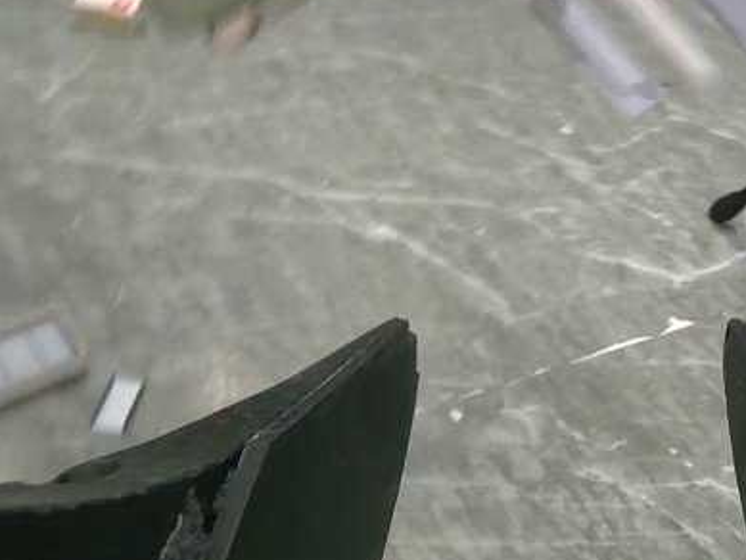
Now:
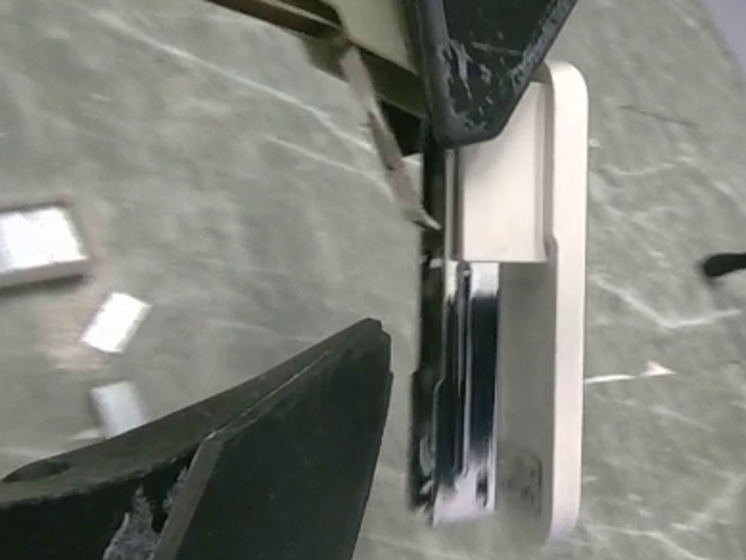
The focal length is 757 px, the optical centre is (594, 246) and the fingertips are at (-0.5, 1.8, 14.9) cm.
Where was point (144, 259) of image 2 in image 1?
[138, 346]
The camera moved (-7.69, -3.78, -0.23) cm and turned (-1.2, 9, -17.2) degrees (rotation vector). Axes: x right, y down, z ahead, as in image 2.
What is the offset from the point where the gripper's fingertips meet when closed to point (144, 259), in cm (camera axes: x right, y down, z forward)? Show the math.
In image 1: (138, 346)
Lens distortion: small
Corrected for the turn = (138, 346) rotated by (1.2, -9, 17.2) degrees = (-49, 166)
Disparity in x = -49 - 144 = -193 px
Pixels from centre = -49 - 594 = -643 px
Depth = (focal length * move right - pixels from centre * move ahead) / disparity = (757 * (-7.69) - (-643) * (-0.23)) / (-193) = (-5821.33 - 147.89) / (-193) = -5969.22 / (-193) = 30.9 cm
Right of the camera: about -18.6 cm
Down from the camera: about 0.5 cm
Offset = (right, down, depth) - fingertips = (-18.6, 0.5, 30.9) - (-0.5, 1.8, 14.9) = (-18.1, -1.3, 16.0) cm
Between the fingers? no
